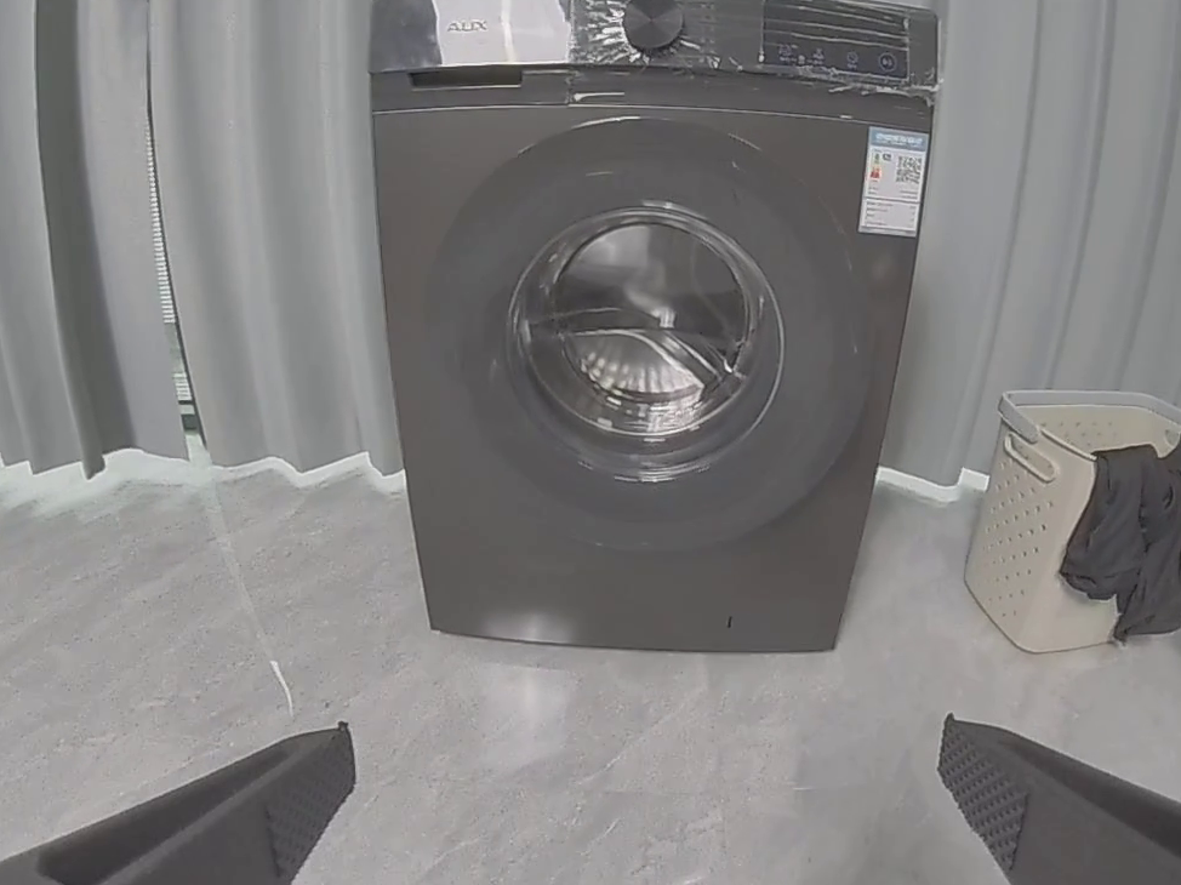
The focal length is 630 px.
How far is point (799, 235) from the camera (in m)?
0.578
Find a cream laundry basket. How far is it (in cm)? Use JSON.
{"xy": [1002, 571], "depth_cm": 89.3}
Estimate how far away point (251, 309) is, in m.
1.180
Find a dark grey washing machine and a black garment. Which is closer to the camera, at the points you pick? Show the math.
Dark grey washing machine: at (646, 203), depth ≈ 60.5 cm
Black garment: at (1147, 546), depth ≈ 69.2 cm
Compare the depths: 60.5 < 69.2
Closer: dark grey washing machine
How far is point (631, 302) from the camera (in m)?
0.686
